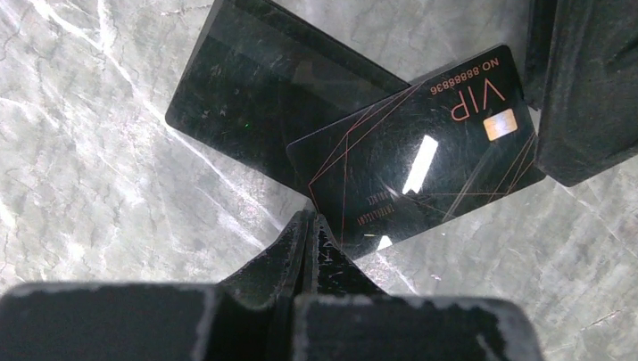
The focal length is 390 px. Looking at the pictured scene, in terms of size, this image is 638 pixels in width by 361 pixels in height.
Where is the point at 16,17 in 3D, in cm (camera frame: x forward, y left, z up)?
(13.2, 10.3, 5.6)

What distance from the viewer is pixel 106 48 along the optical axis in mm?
135

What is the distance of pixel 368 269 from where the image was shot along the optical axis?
160mm

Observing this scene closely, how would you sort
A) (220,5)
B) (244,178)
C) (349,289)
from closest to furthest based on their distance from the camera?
(349,289) → (220,5) → (244,178)

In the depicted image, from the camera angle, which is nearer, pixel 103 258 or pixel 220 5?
pixel 220 5

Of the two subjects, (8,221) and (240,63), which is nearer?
(240,63)

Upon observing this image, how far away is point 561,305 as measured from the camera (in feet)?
0.538

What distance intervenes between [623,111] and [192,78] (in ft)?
0.415

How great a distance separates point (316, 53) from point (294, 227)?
59 mm

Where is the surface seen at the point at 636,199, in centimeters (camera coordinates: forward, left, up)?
(14.8, -12.6, -0.7)

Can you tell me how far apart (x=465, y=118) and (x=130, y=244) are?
14.0cm

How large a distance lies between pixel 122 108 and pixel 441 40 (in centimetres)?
11.6

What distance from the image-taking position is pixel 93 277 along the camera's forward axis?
16.5cm

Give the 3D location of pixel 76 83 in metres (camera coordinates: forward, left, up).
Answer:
(0.139, 0.087, 0.035)

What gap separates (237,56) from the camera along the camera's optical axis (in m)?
0.132

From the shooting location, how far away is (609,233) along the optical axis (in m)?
0.153

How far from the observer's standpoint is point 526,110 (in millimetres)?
136

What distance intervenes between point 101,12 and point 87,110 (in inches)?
1.37

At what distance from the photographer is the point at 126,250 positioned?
0.160 meters

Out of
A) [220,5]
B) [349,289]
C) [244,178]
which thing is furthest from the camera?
[244,178]

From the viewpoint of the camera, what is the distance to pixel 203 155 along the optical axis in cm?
14.6

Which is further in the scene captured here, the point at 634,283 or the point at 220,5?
the point at 634,283
